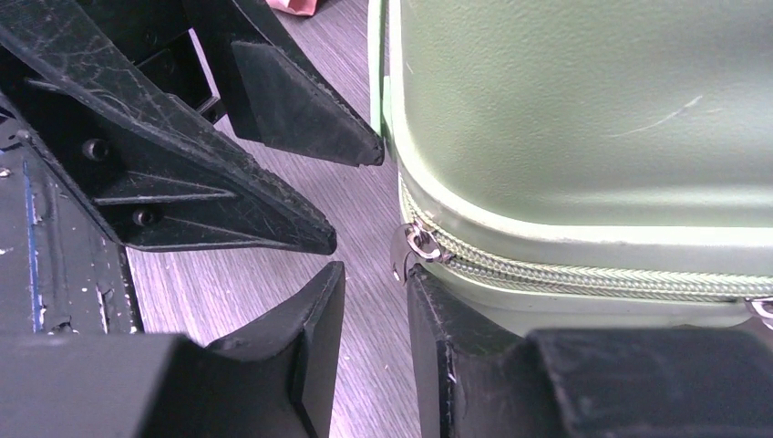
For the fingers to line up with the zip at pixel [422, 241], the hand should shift 0.015 meters right.
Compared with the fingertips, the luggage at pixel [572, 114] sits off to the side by 0.038 meters right.
